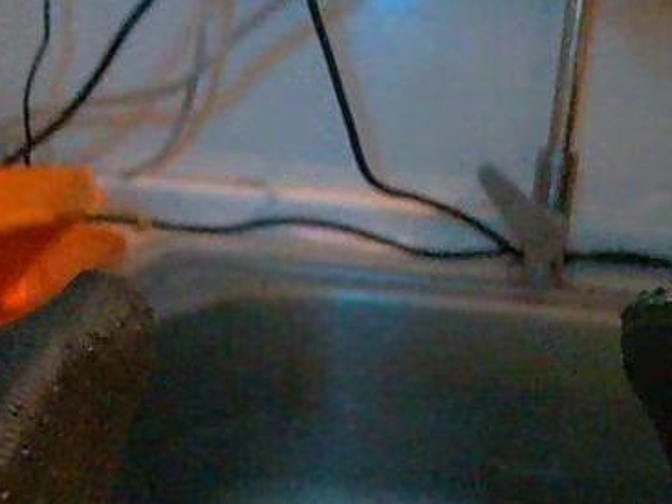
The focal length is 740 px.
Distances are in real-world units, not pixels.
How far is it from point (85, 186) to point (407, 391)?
0.791 feet

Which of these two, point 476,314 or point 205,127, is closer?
point 476,314

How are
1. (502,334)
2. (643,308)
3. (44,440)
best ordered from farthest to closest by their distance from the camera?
(502,334) → (643,308) → (44,440)

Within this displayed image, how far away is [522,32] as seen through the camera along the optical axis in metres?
0.494

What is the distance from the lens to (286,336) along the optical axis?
0.478 meters

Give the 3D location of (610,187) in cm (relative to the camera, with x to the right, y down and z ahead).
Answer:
(19.9, -4.7, 53.3)

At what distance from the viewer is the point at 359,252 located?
54.1 cm

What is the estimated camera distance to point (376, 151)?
0.537 meters

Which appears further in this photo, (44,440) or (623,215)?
(623,215)

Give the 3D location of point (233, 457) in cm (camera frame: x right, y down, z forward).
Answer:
(-6.6, 13.3, 47.8)

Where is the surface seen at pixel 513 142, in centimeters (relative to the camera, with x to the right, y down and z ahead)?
(12.5, -7.7, 51.7)

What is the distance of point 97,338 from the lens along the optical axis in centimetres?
8.2

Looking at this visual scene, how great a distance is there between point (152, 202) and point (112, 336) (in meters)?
0.503

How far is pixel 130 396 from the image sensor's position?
8.9cm

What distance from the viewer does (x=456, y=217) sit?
529 mm

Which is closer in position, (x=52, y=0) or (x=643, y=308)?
(x=643, y=308)

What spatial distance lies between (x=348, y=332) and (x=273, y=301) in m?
0.053

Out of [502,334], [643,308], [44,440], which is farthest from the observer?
[502,334]

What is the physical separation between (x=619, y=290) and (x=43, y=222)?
1.183ft

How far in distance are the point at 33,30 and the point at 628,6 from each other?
421mm

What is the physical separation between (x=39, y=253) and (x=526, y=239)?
291mm

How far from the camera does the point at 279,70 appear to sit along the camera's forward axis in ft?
1.740

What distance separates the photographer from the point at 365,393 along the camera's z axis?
48.9 centimetres
